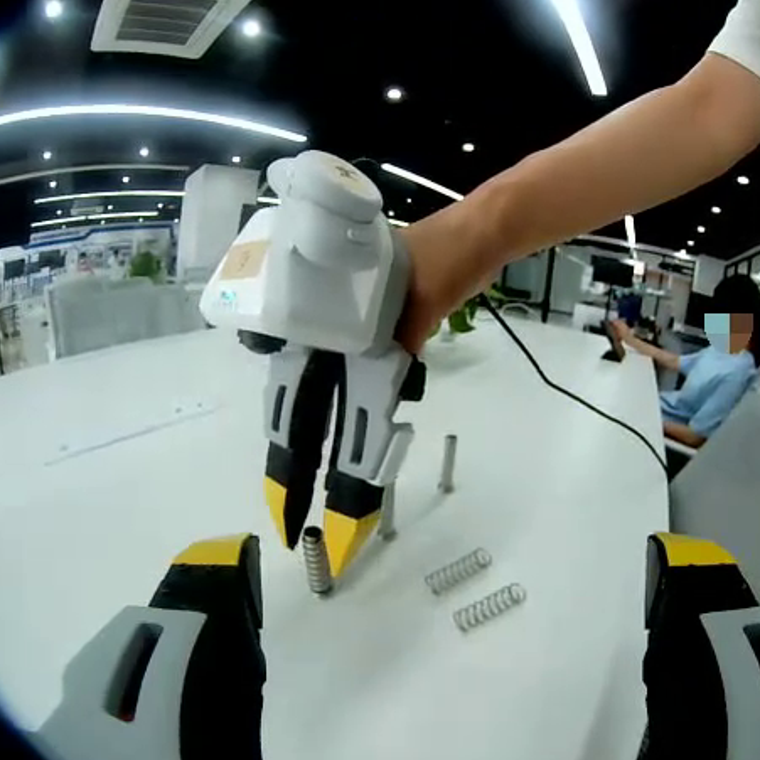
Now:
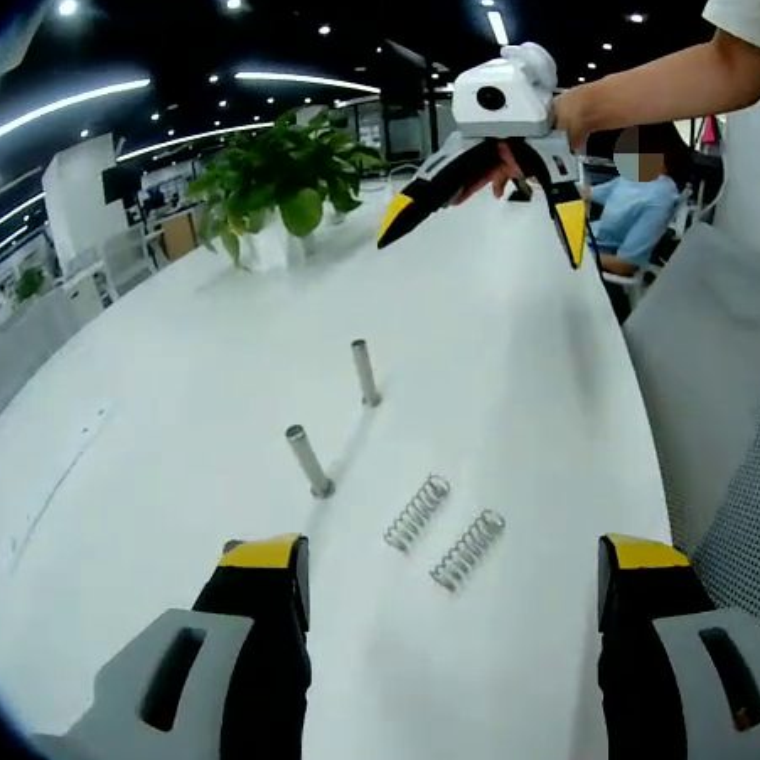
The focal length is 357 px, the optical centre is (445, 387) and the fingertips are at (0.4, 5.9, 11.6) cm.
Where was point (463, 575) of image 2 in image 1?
[479, 624]
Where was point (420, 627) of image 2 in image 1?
[435, 655]
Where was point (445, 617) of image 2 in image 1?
[458, 652]
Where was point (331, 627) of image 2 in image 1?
[355, 640]
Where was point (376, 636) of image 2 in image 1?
[395, 654]
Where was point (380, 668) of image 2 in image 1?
[386, 672]
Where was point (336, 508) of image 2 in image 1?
[393, 550]
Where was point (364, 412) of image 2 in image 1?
[437, 493]
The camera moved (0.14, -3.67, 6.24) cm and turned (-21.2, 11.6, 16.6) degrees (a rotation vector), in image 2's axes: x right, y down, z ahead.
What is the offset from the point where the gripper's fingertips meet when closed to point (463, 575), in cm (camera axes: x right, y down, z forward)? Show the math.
Match in image 1: (479, 624)
Lens distortion: too large to triangulate
Depth ≈ 18.1 cm
Right of the camera ≈ 1.0 cm
Down from the camera ≈ 10.6 cm
From the fingertips = (right, down, depth) - fingertips = (1.0, 10.6, 18.1) - (0.4, 5.9, 11.6) = (0.6, 4.7, 6.5) cm
Between the fingers? no
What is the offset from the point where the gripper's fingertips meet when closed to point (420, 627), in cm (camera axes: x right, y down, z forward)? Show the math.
Match in image 1: (435, 655)
Lens distortion: too large to triangulate
Depth ≈ 15.7 cm
Right of the camera ≈ -1.3 cm
Down from the camera ≈ 12.7 cm
From the fingertips = (right, down, depth) - fingertips = (-1.3, 12.7, 15.7) - (0.4, 5.9, 11.6) = (-1.7, 6.8, 4.1) cm
Between the fingers? no
